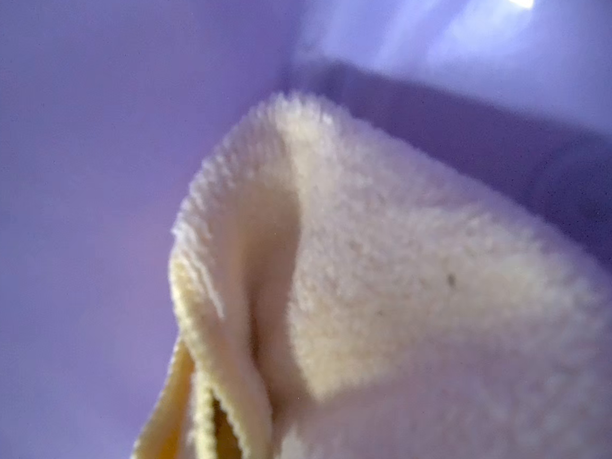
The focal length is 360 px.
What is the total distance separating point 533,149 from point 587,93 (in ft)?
0.053

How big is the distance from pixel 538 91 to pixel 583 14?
0.057ft

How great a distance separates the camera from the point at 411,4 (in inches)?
3.55

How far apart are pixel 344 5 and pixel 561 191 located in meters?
0.071

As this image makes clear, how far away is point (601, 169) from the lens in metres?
0.091

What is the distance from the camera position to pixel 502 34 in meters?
0.089

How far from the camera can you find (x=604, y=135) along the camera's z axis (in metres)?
0.089

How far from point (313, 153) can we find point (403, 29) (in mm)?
38

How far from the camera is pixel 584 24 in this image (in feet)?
0.282

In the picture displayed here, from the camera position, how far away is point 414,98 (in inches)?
3.72

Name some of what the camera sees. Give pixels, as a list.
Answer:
- pale yellow terry cloth (432, 349)

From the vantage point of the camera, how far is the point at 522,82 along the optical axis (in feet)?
0.295

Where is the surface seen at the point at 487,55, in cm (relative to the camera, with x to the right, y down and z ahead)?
(4.5, -4.0, 9.0)

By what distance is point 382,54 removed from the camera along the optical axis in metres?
0.094

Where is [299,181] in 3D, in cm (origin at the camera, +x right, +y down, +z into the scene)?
(-0.1, -1.0, 8.6)
